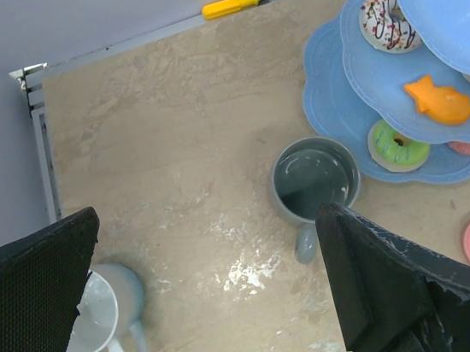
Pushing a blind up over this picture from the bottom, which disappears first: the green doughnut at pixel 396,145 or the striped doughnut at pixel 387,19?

the green doughnut

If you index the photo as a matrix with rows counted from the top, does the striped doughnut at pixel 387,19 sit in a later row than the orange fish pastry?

no

